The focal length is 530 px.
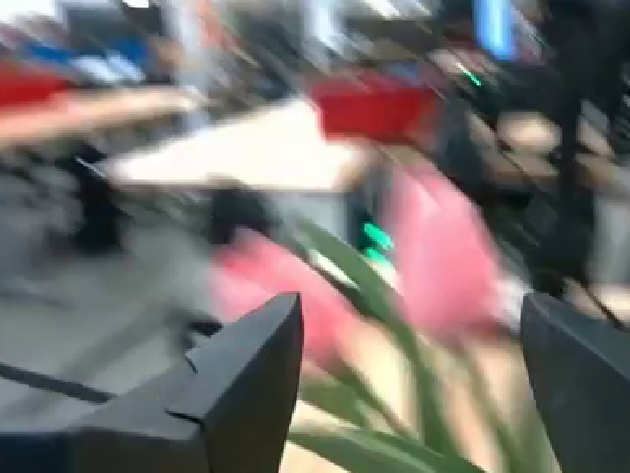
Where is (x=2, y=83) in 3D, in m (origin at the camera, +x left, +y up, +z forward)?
(1.636, 0.807, 2.926)

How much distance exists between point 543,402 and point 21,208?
4.241m

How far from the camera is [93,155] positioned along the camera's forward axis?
11.046 feet

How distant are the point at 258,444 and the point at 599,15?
0.255m

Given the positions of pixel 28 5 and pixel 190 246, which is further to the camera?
pixel 28 5

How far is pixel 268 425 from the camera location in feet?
0.271

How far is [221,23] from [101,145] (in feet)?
4.524

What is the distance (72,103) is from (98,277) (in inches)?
42.56

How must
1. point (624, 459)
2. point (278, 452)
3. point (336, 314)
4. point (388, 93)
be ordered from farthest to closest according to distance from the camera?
point (388, 93) → point (336, 314) → point (278, 452) → point (624, 459)

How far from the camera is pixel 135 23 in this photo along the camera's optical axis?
4.220m

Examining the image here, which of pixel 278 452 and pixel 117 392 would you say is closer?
pixel 278 452

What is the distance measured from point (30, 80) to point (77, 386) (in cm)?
182.1

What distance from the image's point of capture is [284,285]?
174mm

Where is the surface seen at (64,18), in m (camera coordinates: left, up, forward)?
(1.823, 1.596, 4.012)

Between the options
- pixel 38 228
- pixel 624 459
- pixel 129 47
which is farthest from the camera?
pixel 129 47

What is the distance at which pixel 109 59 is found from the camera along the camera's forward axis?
425.3 centimetres

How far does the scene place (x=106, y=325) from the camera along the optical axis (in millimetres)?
2523

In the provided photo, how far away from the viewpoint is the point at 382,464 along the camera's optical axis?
190mm

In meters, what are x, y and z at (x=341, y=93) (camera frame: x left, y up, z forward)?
(-0.106, 0.542, 1.989)

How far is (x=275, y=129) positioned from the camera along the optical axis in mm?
2262

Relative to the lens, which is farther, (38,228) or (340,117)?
(38,228)

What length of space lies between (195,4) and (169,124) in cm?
99.6

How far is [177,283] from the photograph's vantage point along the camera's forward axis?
289.0 cm
